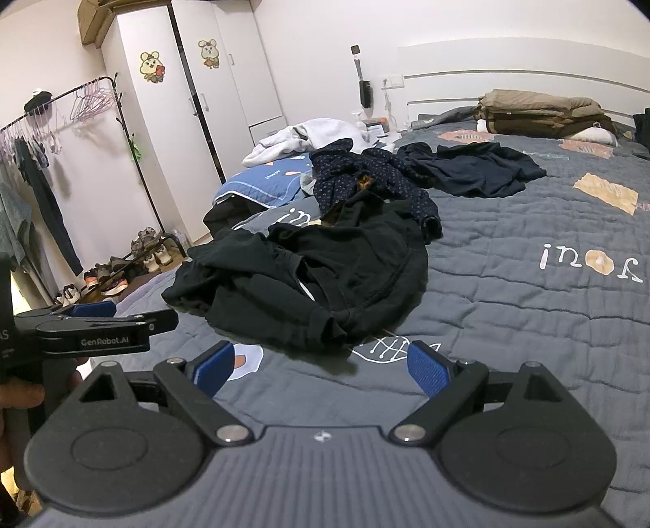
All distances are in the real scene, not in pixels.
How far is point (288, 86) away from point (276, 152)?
1463 millimetres

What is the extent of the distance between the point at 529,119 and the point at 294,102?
5.915ft

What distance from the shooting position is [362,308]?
35.5 cm

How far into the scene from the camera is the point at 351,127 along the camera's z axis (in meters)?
1.179

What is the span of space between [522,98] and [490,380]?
1.447 meters

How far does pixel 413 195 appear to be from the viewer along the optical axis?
0.582 meters

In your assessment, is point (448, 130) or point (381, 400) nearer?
point (381, 400)

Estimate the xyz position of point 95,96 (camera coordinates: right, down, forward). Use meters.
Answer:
(-1.498, -1.177, 1.322)

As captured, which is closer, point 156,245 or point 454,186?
point 454,186

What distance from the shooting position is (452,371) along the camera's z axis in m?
0.099

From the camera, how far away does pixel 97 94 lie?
131.7cm

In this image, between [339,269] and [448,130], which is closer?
[339,269]

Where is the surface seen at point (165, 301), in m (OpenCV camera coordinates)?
(-0.293, 0.054, 0.516)

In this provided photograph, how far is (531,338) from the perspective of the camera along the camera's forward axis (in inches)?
10.91

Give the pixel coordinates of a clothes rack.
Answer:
(85, 86)

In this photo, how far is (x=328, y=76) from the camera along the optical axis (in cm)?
187.0

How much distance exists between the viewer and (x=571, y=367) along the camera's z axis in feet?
0.744

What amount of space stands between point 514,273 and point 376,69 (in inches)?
72.33

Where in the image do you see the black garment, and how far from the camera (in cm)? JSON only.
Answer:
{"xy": [308, 276], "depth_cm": 40.0}
